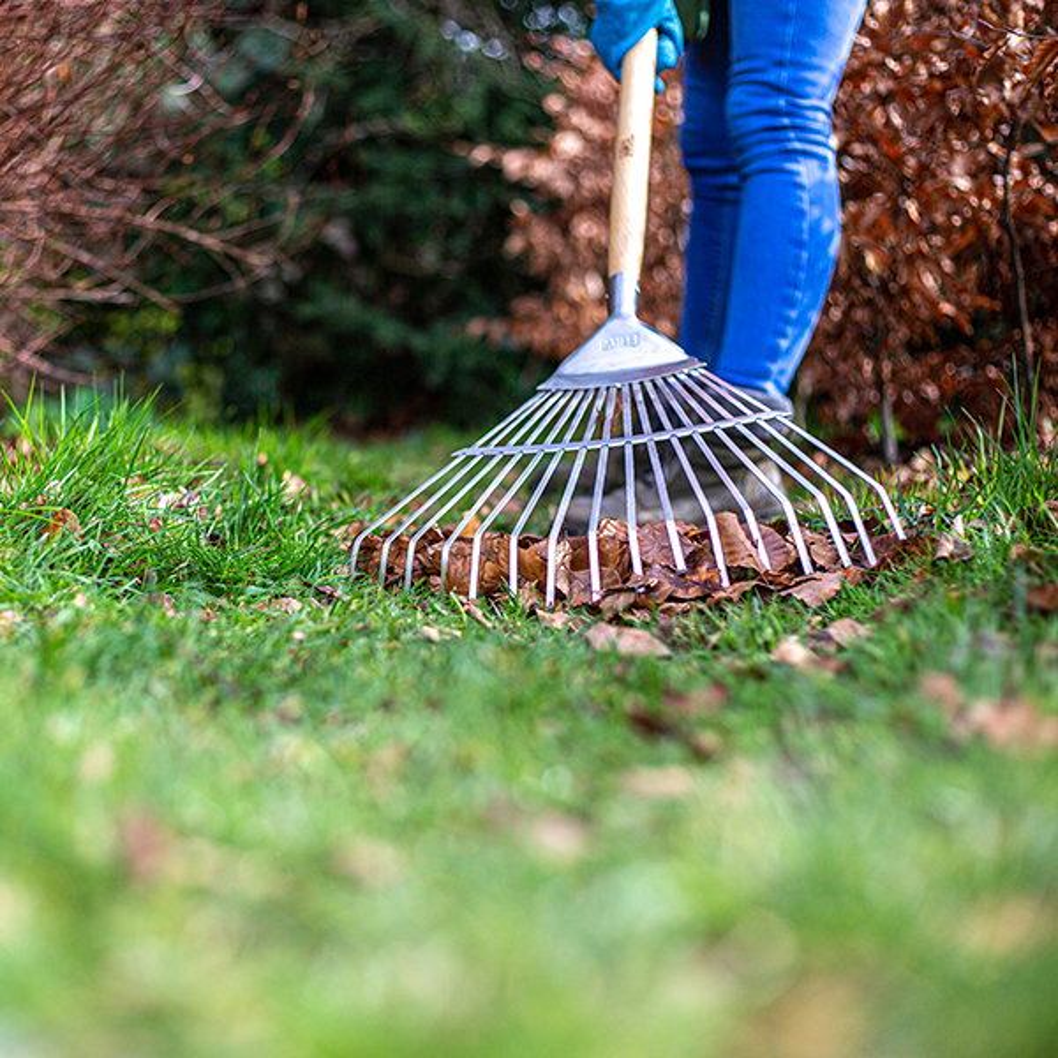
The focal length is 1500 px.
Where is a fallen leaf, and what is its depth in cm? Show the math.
Pixel: (626, 640)
Endpoints: (588, 632), (670, 651)
Size in pixels = √((670 − 588)² + (651 − 632)²) = 84 px
True size ≈ 6.3 cm
Depth = focal length × true size / size in pixels = 1500 × 6.3 / 84 = 112.5 cm
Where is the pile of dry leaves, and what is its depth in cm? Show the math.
Pixel: (653, 561)
Endpoints: (357, 566), (960, 556)
Size in pixels = √((960 − 357)² + (566 − 556)²) = 603 px
True size ≈ 50.7 cm
Depth = focal length × true size / size in pixels = 1500 × 50.7 / 603 = 126.1 cm
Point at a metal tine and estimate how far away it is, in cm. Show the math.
Pixel: (566, 503)
Endpoints: (543, 603), (598, 390)
Size in pixels = √((598 − 543)² + (603 − 390)²) = 220 px
True size ≈ 18.4 cm
Depth = focal length × true size / size in pixels = 1500 × 18.4 / 220 = 125.5 cm
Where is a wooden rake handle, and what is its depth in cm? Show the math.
Pixel: (633, 159)
Endpoints: (626, 275), (651, 30)
Size in pixels = √((651 − 626)² + (275 − 30)²) = 246 px
True size ≈ 23.5 cm
Depth = focal length × true size / size in pixels = 1500 × 23.5 / 246 = 143.3 cm
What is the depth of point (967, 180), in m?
1.594
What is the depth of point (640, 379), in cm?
134.7
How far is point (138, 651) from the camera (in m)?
1.057
